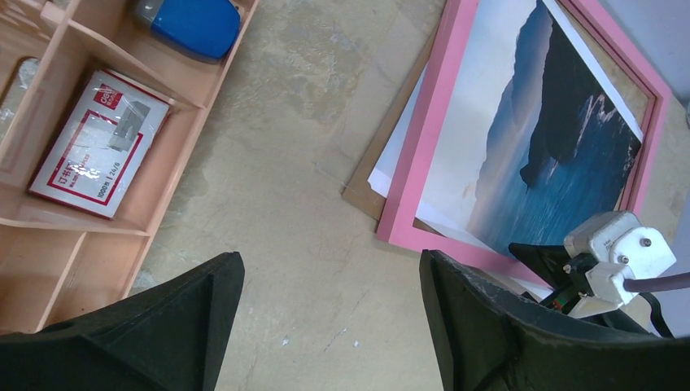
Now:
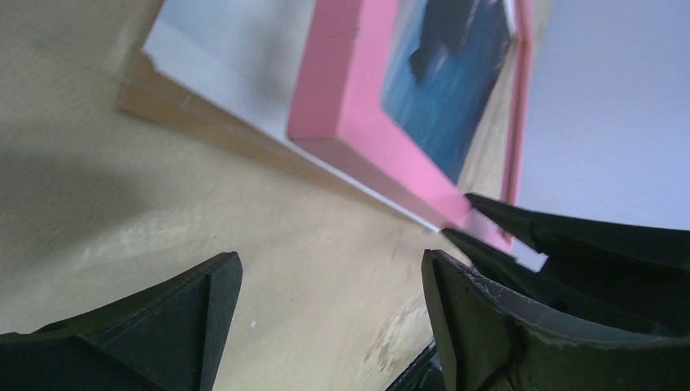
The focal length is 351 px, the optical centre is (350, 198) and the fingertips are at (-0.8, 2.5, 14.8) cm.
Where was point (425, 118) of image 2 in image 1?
[542, 212]
